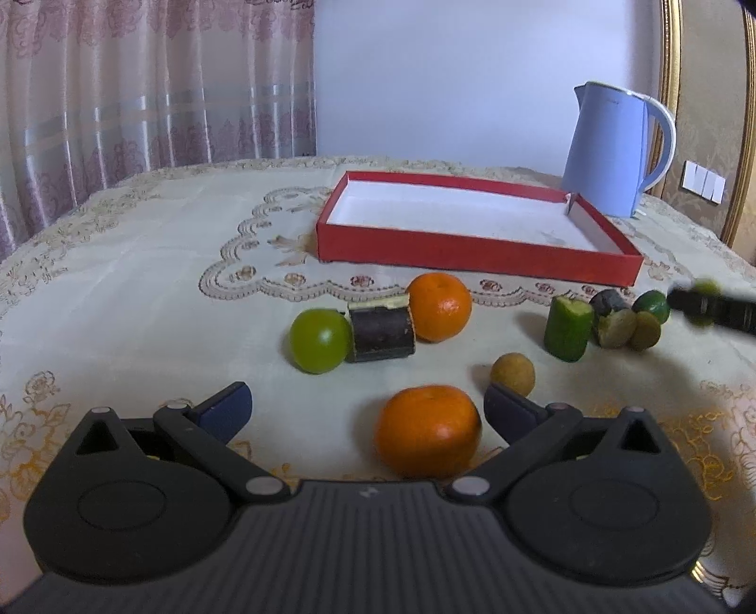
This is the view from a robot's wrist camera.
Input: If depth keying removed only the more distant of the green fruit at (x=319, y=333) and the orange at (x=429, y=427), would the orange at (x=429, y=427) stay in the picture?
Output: yes
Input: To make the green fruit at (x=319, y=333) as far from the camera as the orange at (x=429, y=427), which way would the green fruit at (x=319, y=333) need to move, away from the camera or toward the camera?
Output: toward the camera
